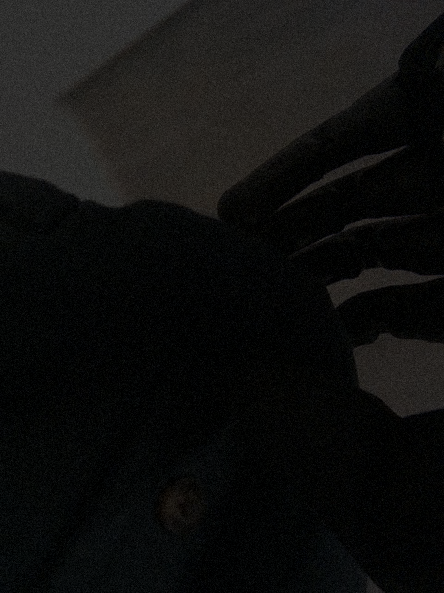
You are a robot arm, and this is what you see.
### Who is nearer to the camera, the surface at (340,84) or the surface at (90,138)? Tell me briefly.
Closer: the surface at (340,84)

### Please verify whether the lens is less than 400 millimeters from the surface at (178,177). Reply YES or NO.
NO

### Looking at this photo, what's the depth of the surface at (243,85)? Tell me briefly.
Looks like 557 millimeters.

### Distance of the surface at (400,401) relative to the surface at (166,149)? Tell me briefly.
Roughly 595 millimeters.

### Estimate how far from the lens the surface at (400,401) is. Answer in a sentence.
I'd estimate 636 millimeters.

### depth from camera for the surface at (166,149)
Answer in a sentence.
I'd say 609 millimeters.

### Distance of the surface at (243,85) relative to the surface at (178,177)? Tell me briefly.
Estimated: 173 millimeters.

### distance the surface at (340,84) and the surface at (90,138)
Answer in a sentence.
I get 416 millimeters.

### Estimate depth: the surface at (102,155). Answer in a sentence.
That's 631 millimeters.

